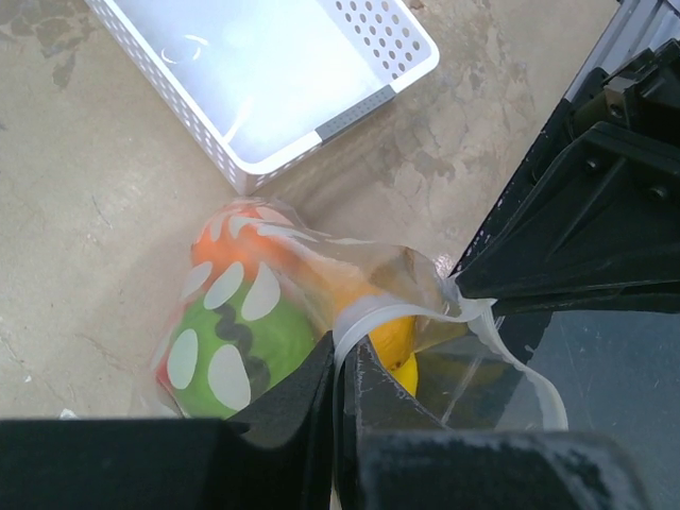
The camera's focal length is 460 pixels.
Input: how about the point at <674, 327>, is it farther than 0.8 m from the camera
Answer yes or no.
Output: no
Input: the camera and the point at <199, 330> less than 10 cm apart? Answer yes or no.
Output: no
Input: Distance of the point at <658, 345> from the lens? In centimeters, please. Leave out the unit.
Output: 47.7
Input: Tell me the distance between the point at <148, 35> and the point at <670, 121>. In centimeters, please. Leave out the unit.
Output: 41.8
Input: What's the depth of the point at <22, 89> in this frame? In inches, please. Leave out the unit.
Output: 15.0
